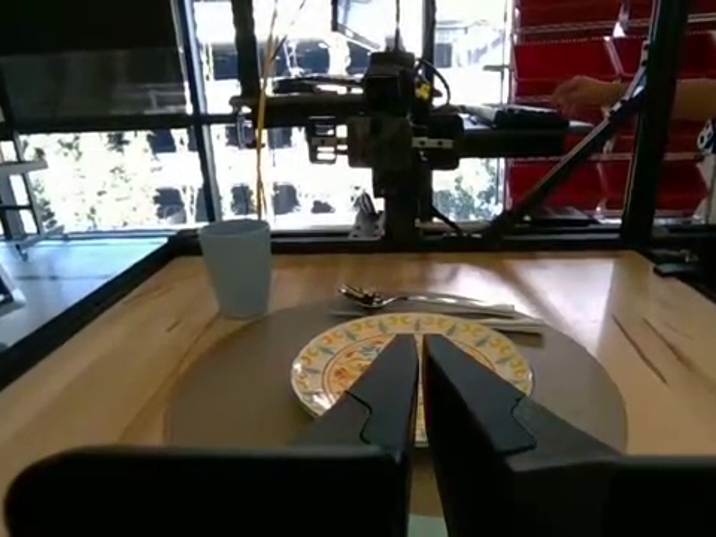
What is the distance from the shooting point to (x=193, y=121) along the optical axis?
346.0cm

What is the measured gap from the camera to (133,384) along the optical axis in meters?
0.440

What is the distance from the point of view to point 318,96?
1.124m

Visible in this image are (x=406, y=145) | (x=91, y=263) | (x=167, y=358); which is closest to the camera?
(x=167, y=358)

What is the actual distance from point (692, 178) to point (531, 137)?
3056 millimetres

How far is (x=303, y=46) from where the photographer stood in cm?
305.2

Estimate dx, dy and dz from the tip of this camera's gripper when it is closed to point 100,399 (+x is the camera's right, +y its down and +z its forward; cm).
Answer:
(-23.6, 9.3, 31.2)

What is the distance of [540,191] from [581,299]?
255 millimetres

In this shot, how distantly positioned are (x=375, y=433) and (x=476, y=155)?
1.152 meters

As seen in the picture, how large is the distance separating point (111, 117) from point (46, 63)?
1.614 feet

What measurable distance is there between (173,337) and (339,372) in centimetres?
20.6

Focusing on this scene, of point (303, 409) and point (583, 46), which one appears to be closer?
point (303, 409)

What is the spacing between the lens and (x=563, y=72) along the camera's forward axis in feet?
11.293

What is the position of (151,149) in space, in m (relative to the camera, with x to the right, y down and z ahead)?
(-1.492, -0.856, 3.545)

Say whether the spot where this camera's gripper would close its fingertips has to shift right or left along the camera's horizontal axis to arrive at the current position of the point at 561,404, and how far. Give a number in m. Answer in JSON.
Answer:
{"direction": "right", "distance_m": 0.149}

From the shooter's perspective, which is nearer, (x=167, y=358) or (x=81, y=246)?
(x=167, y=358)

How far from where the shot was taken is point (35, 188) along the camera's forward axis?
3681mm

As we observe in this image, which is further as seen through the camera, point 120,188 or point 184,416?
point 120,188

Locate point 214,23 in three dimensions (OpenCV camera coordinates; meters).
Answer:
(-0.972, -1.658, 3.301)

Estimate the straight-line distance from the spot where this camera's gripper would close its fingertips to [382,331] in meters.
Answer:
0.386

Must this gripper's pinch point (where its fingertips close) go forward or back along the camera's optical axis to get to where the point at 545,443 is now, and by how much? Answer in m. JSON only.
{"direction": "back", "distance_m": 0.051}

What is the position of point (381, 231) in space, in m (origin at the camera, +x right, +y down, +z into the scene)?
(0.039, -0.061, 0.813)

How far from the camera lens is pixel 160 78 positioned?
11.041 ft

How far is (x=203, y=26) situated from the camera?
331.1 cm

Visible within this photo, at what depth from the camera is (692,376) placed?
41.5 centimetres

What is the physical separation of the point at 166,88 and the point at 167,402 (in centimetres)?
347.3

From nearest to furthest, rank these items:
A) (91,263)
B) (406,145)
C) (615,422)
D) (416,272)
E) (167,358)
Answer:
(615,422) → (167,358) → (406,145) → (416,272) → (91,263)
